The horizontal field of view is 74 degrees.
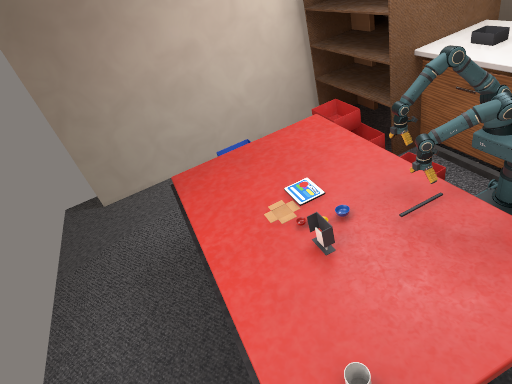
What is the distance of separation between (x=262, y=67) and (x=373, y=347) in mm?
3557

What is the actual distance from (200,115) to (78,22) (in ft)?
4.945

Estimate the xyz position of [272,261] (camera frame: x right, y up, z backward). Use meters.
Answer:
(0.085, -0.357, -1.744)

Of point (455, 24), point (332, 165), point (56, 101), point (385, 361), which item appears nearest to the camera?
point (385, 361)

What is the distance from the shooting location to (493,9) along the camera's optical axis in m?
3.093

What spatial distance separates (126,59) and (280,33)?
178.0 centimetres

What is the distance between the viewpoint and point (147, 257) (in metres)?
3.200

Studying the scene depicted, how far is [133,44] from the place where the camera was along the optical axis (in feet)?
11.427

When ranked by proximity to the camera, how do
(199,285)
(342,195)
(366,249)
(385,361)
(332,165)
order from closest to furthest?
1. (385,361)
2. (366,249)
3. (342,195)
4. (332,165)
5. (199,285)

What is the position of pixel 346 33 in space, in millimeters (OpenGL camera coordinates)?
(1073, 1880, -4027)

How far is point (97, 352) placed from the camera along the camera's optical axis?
2.490 m

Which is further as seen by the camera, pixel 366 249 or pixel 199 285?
pixel 199 285

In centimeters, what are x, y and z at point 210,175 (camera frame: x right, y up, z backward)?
(-34.8, 12.6, -259.8)

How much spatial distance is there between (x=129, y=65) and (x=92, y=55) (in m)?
0.352

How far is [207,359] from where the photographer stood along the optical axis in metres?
2.230

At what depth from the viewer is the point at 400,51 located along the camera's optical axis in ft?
9.548

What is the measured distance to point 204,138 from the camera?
4.260 meters

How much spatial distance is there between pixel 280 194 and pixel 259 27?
8.402ft

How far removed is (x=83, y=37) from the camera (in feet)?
10.799

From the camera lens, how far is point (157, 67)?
12.044 ft

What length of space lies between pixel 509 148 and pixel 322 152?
1.091 metres

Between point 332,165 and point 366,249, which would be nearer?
point 366,249

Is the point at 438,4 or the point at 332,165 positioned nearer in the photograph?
the point at 332,165
